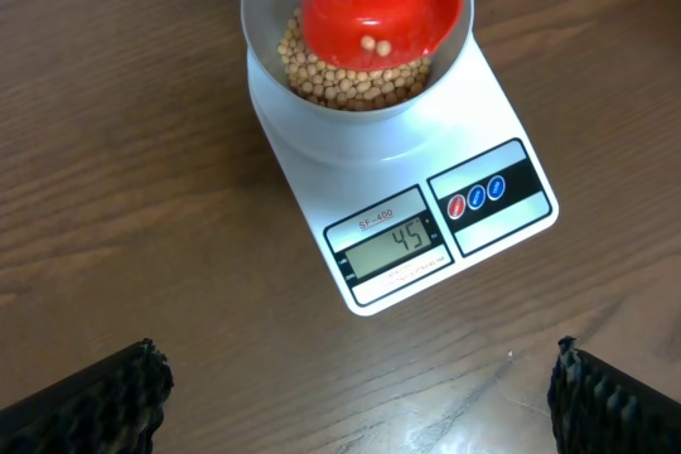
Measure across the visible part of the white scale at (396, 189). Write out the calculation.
Actual span ≈ 15.1 cm
Edge pixels: (293, 192), (504, 92)
Span in pixels = √((504 - 293)² + (192 - 92)²) = 233 px
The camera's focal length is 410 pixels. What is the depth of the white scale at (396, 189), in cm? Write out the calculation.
Depth = focal length × actual span / span in pixels = 410 × 15.1 / 233 = 26.6 cm
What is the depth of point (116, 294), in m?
0.269
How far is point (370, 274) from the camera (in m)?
0.256
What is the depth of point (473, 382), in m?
0.264
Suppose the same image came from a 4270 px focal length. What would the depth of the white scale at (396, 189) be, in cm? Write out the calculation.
Depth = focal length × actual span / span in pixels = 4270 × 15.1 / 233 = 276.7 cm
